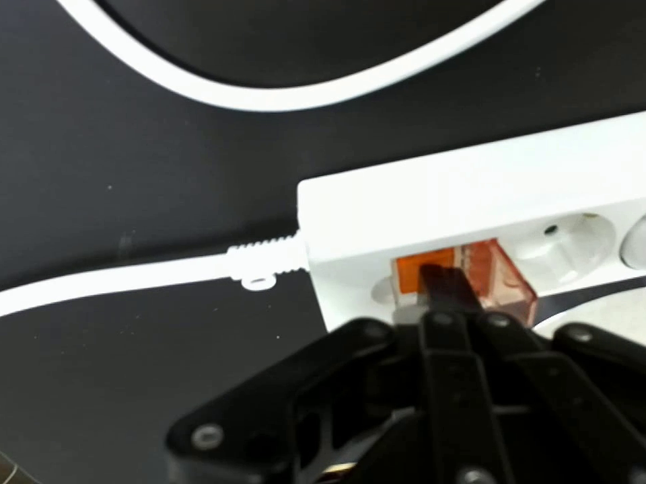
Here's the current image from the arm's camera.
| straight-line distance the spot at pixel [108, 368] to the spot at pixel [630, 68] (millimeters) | 260 |
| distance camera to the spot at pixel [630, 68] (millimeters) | 164 |
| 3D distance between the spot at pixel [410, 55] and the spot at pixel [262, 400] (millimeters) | 109 |
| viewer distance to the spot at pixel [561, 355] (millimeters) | 101 |
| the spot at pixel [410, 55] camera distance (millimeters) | 149 |
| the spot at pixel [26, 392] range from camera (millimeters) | 259 |
